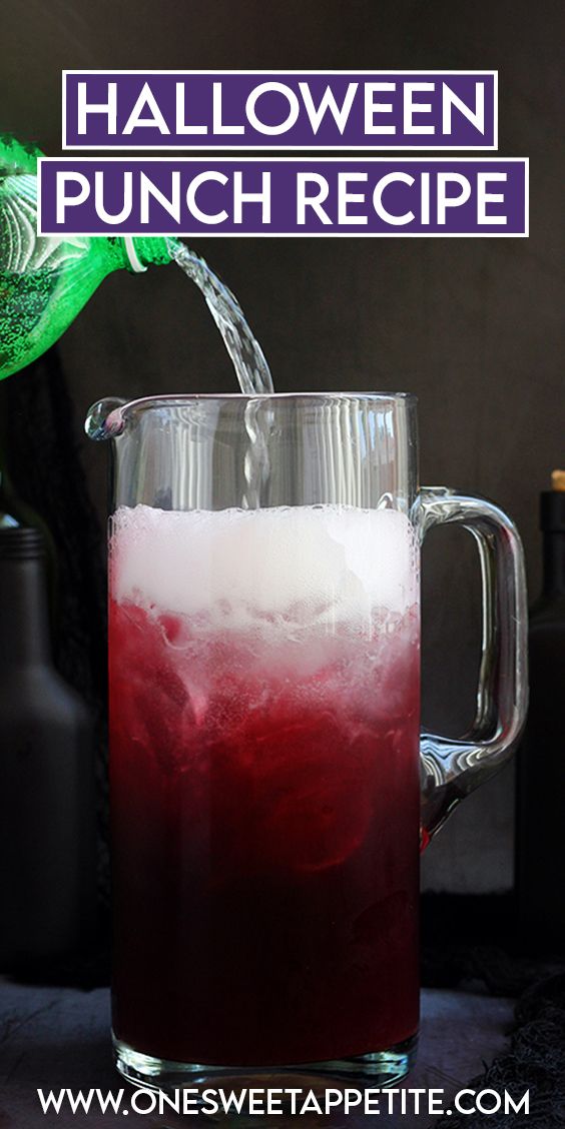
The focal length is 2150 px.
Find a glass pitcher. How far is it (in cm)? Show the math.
Pixel: (279, 733)
Edge pixels: (262, 1077), (302, 394)
Apparent size = √((302 − 262)² + (1077 − 394)²) = 684 px
True size ≈ 24.5 cm
Depth = focal length × true size / apparent size = 2150 × 24.5 / 684 = 77.0 cm
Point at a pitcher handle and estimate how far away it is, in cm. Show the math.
Pixel: (496, 656)
Edge pixels: (425, 843), (493, 503)
Apparent size = √((493 − 425)² + (843 − 503)²) = 347 px
True size ≈ 13.4 cm
Depth = focal length × true size / apparent size = 2150 × 13.4 / 347 = 83.0 cm
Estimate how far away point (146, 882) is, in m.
0.788
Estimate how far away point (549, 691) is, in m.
0.925
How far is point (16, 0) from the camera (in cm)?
96.6
